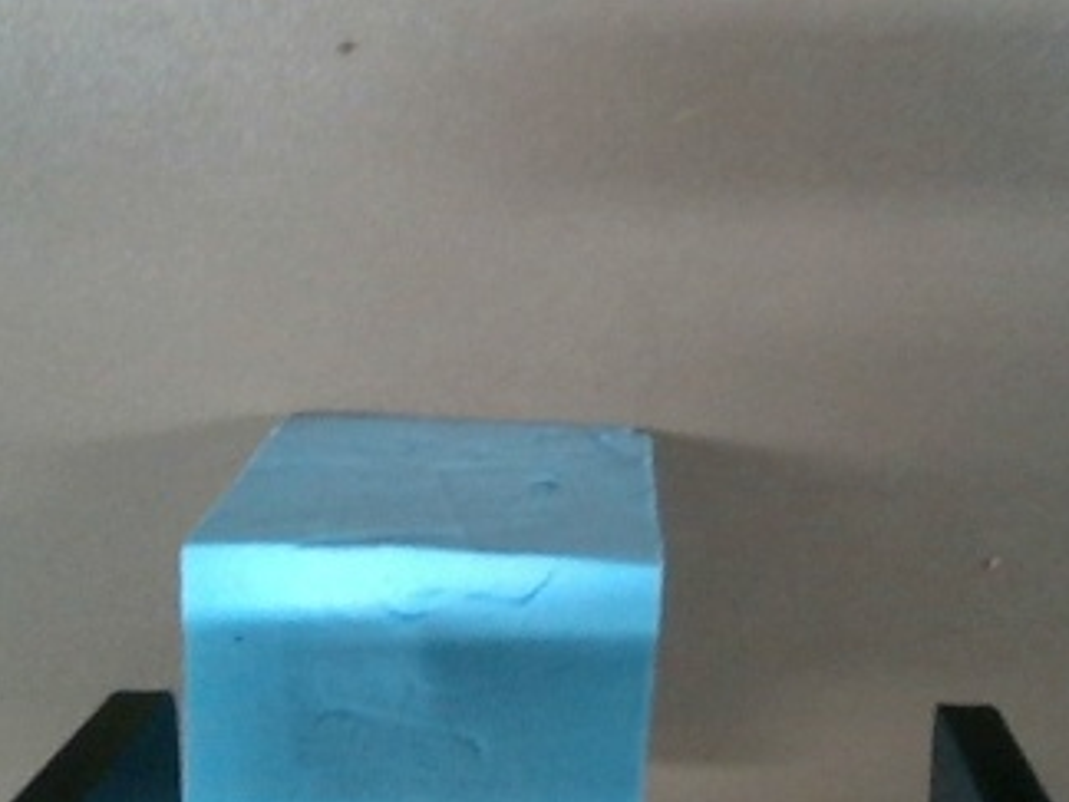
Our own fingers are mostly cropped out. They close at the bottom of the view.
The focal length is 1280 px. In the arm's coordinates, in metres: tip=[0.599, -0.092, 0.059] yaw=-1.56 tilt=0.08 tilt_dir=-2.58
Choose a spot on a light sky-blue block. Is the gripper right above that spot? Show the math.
Light sky-blue block: pixel (423, 694)
Going straight down, the gripper lands at: (557, 766)
Offset right in the picture: about -0.017 m
Offset up in the picture: about 0.011 m
Picture right, in the arm's axes = (cos(yaw), sin(yaw)) = (cos(-1.56), sin(-1.56)) = (0.011, -1.000)
Picture up, in the arm's axes = (-sin(yaw), cos(yaw)) = (1.000, 0.011)
Move = offset right * picture right + offset up * picture up = -0.017 * (0.011, -1.000) + 0.011 * (1.000, 0.011) = (0.011, 0.017) m
New position = tip + move = (0.599, -0.092) + (0.011, 0.017) = (0.610, -0.075) m
Distance to move = sqrt(0.011^2 + 0.017^2) = 0.02025 m
Lined up (within 0.02 m)? 0.02025 >= 0.02, so no
